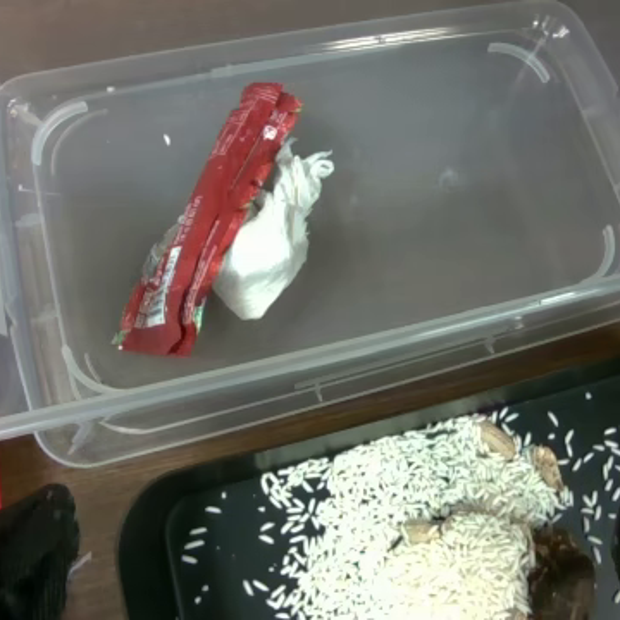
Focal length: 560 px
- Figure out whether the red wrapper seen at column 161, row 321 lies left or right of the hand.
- Left.
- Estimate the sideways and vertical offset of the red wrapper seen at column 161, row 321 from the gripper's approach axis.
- Left 7.0 cm / down 2.1 cm.
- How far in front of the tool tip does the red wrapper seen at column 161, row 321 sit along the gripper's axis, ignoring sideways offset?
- 11.7 cm.
